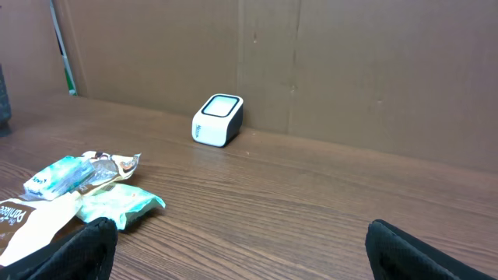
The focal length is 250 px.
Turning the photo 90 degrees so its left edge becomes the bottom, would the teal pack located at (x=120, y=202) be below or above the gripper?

below

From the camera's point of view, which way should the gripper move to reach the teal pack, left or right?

left

